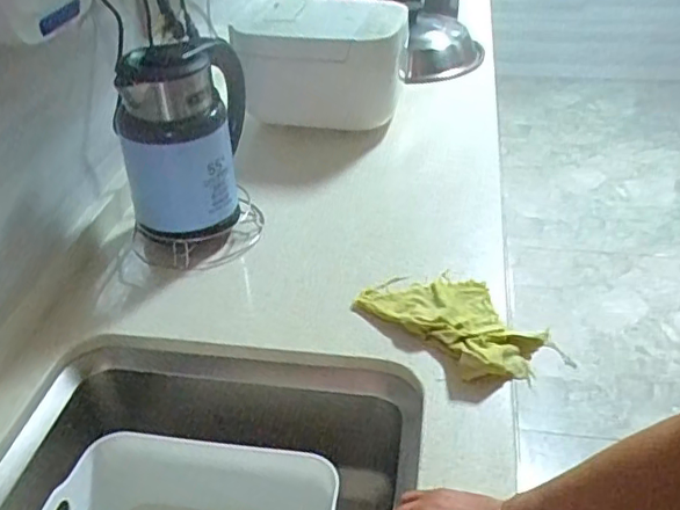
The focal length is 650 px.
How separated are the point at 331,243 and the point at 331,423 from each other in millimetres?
281

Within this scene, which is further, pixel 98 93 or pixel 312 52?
pixel 312 52

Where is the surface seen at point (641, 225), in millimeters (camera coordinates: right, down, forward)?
(1107, -109, 2371)

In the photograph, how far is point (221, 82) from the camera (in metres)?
0.907

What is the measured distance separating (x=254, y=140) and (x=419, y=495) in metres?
0.821

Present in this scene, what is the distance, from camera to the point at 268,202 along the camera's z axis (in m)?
1.019

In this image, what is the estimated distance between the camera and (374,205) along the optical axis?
99.4cm

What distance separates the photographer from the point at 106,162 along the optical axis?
989mm

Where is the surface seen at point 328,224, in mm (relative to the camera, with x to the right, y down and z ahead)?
(-17, -46, 973)

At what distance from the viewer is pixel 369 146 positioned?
3.813 feet

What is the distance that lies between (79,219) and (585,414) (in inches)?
54.13

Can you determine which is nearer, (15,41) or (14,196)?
(15,41)

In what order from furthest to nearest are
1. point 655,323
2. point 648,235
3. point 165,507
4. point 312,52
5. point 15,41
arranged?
point 648,235, point 655,323, point 312,52, point 165,507, point 15,41

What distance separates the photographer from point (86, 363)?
80.4 cm

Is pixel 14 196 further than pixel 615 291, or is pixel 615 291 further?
pixel 615 291

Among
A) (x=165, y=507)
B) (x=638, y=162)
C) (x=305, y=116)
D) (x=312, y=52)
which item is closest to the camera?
(x=165, y=507)

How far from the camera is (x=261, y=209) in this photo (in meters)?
1.015

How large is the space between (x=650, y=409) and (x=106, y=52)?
1.594 meters

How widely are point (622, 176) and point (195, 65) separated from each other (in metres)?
2.172

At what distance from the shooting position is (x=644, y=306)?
201.9cm

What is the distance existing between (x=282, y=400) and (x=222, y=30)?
897 millimetres

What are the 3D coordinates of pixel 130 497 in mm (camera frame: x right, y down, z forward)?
(-259, 301, 798)

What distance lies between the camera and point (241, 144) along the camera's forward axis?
127.1 centimetres
